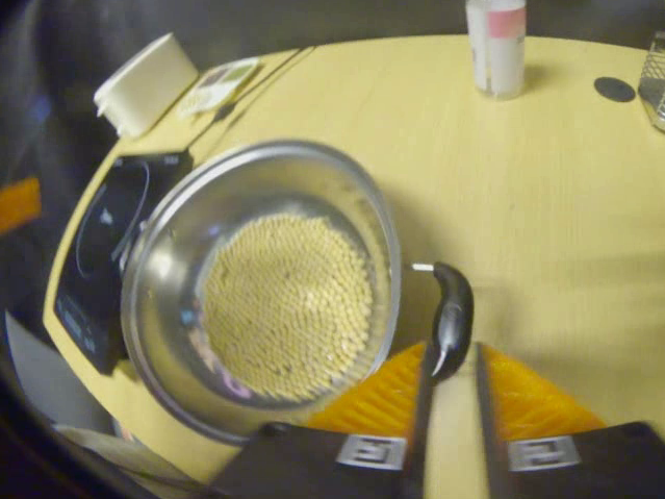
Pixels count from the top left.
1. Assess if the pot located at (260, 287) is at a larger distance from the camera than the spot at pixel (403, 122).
Nope
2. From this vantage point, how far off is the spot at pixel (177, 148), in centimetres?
Maybe 56.1 centimetres.
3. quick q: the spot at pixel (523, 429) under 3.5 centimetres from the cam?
Nope
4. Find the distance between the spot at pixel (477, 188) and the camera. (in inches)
11.2 inches from the camera.
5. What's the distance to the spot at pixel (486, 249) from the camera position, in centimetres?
Close to 25.7 centimetres.
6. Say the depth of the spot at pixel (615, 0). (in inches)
The depth is 8.2 inches.
